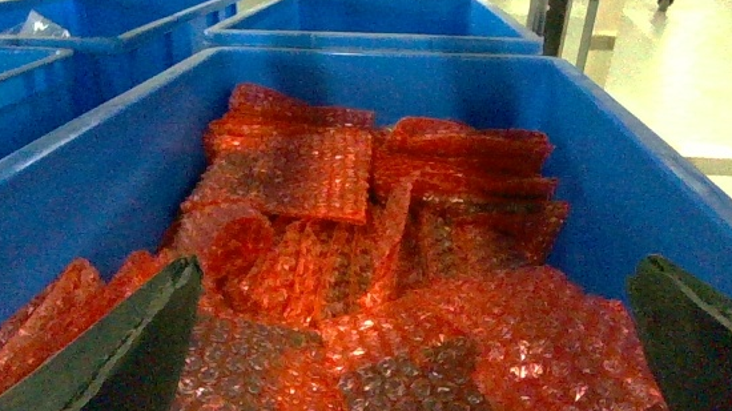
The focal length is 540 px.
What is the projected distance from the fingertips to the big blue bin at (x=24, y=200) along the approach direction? approximately 13.9 centimeters
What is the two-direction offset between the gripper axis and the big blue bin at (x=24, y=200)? left: 18.1 centimeters, down: 8.5 centimeters
